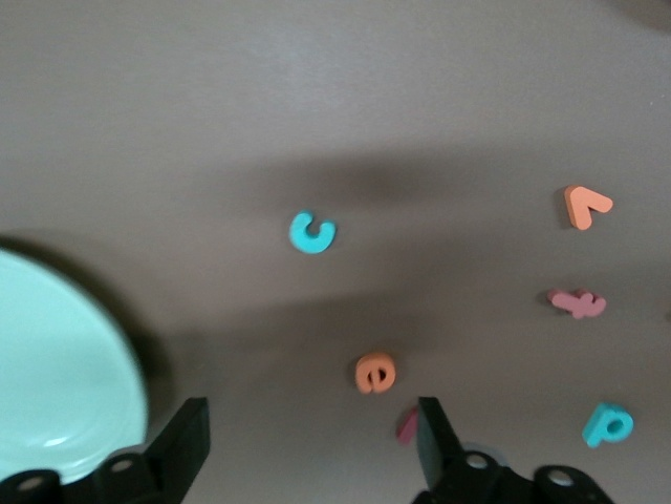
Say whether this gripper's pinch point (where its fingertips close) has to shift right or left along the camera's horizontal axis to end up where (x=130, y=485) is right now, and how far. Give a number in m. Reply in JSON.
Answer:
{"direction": "left", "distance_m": 0.040}

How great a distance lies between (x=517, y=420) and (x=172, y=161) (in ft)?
0.914

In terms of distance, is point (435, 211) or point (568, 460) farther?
point (568, 460)

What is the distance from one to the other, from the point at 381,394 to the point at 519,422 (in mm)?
100

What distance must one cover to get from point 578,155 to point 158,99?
233mm

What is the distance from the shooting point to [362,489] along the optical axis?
29.7 centimetres

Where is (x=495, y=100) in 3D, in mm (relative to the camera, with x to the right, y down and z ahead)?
(84, -84, 218)

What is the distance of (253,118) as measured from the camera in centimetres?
22.1

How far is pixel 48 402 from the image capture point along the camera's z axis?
10.45 inches

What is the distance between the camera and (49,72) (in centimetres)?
21.4

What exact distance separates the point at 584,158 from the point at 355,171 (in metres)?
0.129

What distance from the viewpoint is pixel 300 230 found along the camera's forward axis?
23.1 cm

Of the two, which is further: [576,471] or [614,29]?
[614,29]

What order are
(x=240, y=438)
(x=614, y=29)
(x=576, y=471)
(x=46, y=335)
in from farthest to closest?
(x=240, y=438) → (x=46, y=335) → (x=614, y=29) → (x=576, y=471)

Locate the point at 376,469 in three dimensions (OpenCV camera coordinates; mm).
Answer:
(27, 154, 291)

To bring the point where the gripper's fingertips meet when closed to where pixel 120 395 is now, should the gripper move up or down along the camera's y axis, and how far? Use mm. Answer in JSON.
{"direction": "down", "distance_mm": 27}

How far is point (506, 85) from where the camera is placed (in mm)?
215

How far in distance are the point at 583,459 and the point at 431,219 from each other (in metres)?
0.212

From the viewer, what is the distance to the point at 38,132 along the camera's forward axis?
22.2cm

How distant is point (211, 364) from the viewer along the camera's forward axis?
265mm

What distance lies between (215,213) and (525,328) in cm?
20.5

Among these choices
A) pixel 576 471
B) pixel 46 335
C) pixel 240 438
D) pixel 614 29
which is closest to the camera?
pixel 576 471

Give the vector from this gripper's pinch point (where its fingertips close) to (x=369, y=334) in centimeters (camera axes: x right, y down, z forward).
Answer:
(3.0, -1.3, 9.5)

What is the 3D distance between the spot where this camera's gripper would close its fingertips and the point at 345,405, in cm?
11.9

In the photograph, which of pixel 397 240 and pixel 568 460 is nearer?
pixel 397 240

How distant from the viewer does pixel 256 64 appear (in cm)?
21.3

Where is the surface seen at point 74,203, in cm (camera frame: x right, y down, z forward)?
(-15.3, -3.1, 23.4)
